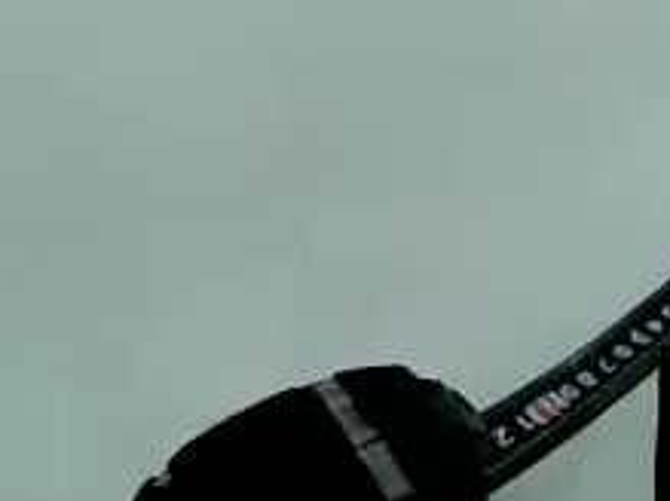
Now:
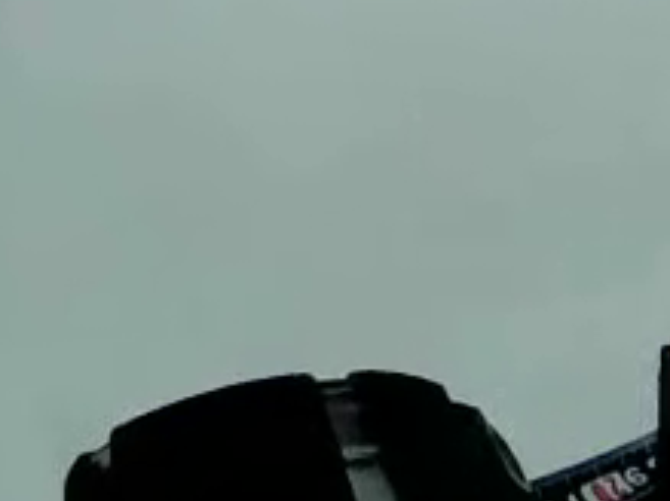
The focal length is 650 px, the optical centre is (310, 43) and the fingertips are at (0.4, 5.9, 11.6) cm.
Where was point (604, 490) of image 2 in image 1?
[545, 407]
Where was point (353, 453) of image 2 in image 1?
[360, 438]
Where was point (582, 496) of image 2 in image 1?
[528, 415]
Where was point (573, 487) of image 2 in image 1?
[519, 409]
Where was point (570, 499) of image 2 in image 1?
[518, 420]
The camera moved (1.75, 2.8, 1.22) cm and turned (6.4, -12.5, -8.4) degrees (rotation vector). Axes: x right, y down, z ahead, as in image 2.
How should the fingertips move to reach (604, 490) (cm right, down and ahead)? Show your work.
Match in image 1: (545, 407)
Lens distortion: too large to triangulate
Depth by eye ≈ 13.1 cm
Right of the camera ≈ 7.9 cm
Down from the camera ≈ 12.0 cm
From the fingertips = (right, down, depth) - fingertips = (7.9, 12.0, 13.1) - (0.4, 5.9, 11.6) = (7.5, 6.1, 1.5) cm
Is that point where the fingertips would close? no
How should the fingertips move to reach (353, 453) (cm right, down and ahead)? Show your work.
Match in image 1: (360, 438)
Lens distortion: too large to triangulate
Depth by eye ≈ 7.4 cm
Right of the camera ≈ 0.6 cm
Down from the camera ≈ 5.5 cm
From the fingertips = (right, down, depth) - fingertips = (0.6, 5.5, 7.4) - (0.4, 5.9, 11.6) = (0.2, -0.4, -4.2) cm
Is that point where the fingertips would close? maybe
